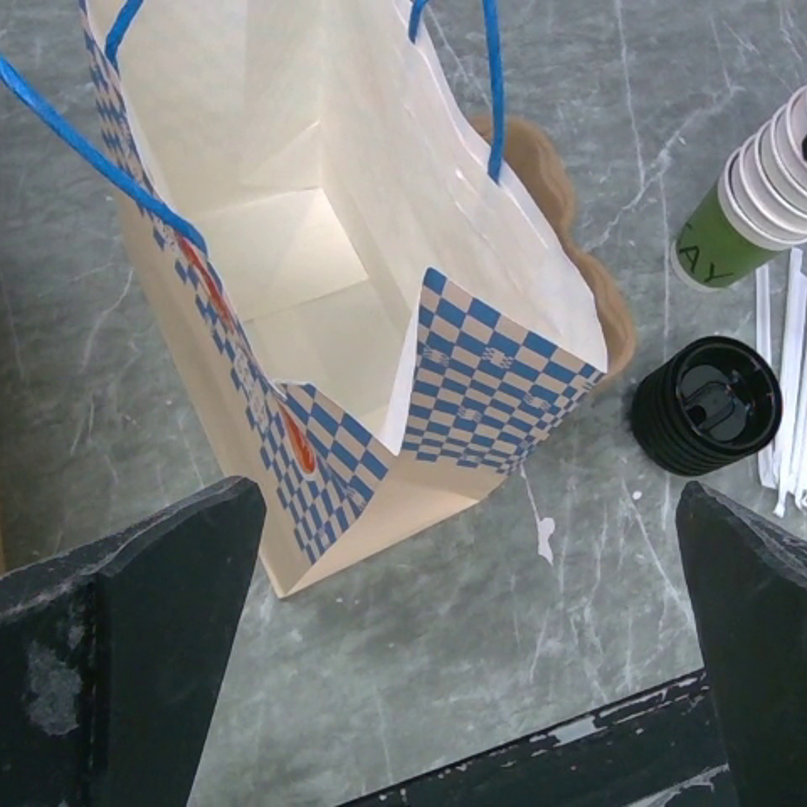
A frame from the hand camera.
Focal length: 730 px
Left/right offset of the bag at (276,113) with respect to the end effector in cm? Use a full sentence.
Seen from the wrist camera, the bag at (276,113) is offset from the fingertips by 13.1 cm to the left.

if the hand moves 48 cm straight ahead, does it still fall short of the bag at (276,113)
No

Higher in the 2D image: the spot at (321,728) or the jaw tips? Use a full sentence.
In the 2D image, the jaw tips appear higher than the spot at (321,728).

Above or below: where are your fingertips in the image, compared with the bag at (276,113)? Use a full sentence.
The fingertips appear below the bag at (276,113) in the image.

